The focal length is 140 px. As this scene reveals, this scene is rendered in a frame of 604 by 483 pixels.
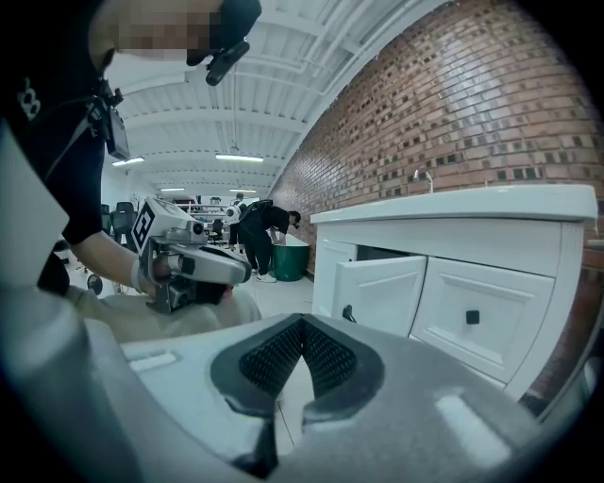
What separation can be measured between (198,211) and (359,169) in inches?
221.00

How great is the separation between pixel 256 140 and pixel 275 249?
2.94m

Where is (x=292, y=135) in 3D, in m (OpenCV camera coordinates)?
(-0.290, -2.470, 2.854)

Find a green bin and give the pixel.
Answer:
(291, 260)

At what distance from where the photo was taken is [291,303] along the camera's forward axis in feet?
4.49

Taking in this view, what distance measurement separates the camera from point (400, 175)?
0.79 m

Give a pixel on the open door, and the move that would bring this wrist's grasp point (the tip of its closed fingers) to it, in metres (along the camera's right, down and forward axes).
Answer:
[377, 292], offset (0.142, 0.041, 0.131)

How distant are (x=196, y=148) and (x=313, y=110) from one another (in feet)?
10.07

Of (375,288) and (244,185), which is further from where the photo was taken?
(244,185)

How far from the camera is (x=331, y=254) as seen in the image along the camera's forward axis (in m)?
0.72

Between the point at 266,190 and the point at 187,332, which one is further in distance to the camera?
the point at 266,190

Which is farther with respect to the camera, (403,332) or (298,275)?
(298,275)

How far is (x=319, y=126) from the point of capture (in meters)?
1.81

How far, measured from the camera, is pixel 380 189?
947 millimetres

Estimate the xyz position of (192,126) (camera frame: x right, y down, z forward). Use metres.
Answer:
(-2.356, -2.408, 2.024)

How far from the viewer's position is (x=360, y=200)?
3.754ft

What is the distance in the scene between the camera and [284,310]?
47.73 inches

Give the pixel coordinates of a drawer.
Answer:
(480, 317)

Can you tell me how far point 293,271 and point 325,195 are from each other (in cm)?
110.2

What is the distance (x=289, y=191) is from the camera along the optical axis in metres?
3.18
